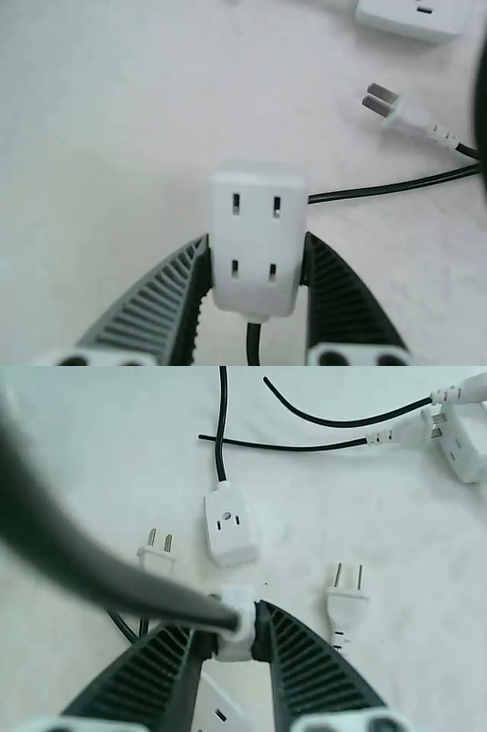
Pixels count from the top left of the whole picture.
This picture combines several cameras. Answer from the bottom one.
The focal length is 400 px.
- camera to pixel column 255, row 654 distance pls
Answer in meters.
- 0.121 meters
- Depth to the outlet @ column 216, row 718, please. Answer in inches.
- 7.6 inches
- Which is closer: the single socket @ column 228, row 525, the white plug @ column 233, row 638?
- the white plug
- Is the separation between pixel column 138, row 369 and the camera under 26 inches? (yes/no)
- yes
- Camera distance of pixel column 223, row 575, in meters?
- 0.247 meters
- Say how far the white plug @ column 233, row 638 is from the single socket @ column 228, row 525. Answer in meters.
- 0.127 meters
